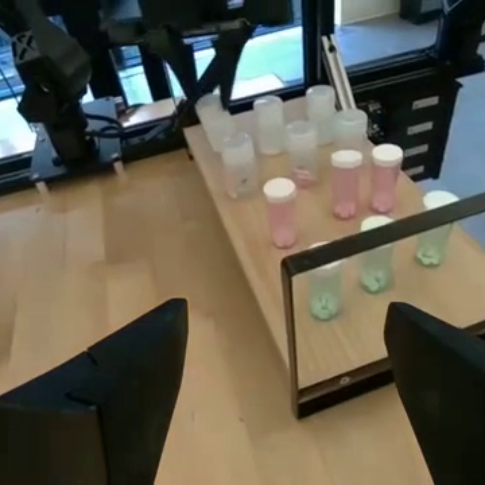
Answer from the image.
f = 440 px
[request] Check whether the end effector's approach axis comes within 4 cm of the pink bottle located at <345, 156>. (Y/N)
[reply] N
[request] The white cap located at <387, 154> — how much sideways and how much up or down to line up (cm)? Answer in a sentence.
[reply] Shift it 11.0 cm right and 0.1 cm up.
[request] Along the gripper's forward direction, how far do the fingertips have left to the white cap located at <387, 154> (cm)? Answer in a sentence.
[reply] It's 29.1 cm.
